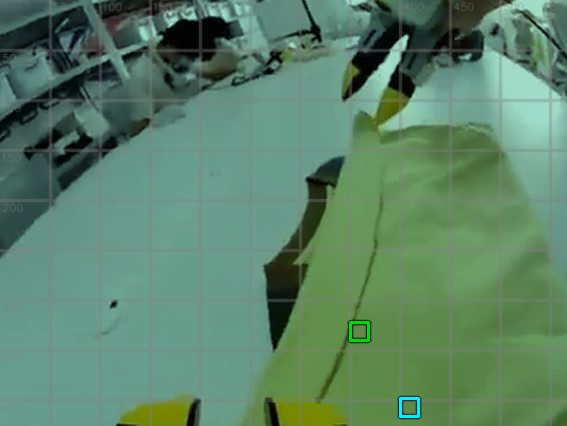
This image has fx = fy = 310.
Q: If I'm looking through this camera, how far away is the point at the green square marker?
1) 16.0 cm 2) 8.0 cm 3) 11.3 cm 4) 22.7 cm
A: 1
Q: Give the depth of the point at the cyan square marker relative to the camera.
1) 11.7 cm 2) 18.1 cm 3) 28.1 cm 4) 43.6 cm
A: 1
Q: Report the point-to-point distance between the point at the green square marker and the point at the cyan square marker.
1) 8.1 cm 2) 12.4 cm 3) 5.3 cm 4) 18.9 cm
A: 3
